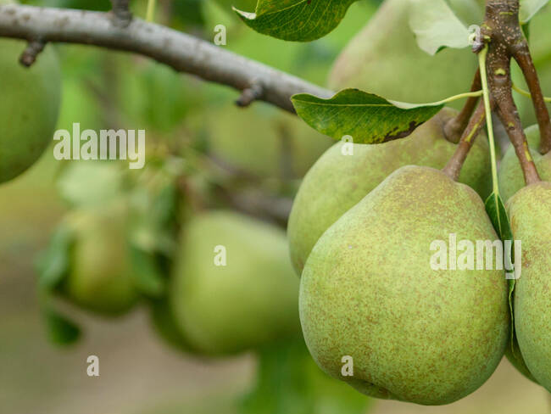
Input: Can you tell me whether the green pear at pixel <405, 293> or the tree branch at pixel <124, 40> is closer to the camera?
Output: green pear
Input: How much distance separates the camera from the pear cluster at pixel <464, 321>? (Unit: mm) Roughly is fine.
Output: 541
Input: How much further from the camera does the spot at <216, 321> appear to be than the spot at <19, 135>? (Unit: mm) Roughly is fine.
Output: 263
